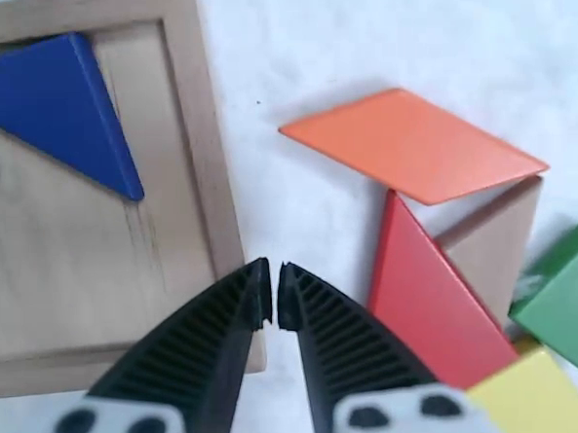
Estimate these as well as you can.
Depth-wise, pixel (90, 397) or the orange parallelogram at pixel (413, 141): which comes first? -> pixel (90, 397)
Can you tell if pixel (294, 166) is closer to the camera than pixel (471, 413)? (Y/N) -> N
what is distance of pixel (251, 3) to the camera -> ~12.3 cm
